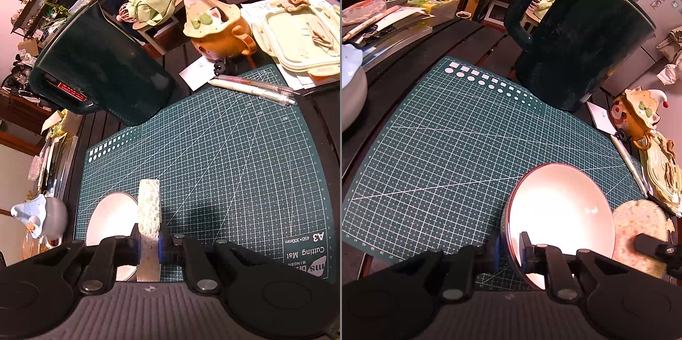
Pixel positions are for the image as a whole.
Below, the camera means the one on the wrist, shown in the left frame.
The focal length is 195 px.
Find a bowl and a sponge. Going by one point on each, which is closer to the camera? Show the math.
Bowl: at (111, 225), depth ≈ 24.1 cm
Sponge: at (149, 209), depth ≈ 12.5 cm
Depths: 12.5 < 24.1
Closer to the camera: sponge
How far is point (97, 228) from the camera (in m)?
0.252
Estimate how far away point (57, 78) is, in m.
0.264
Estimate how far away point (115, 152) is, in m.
0.381
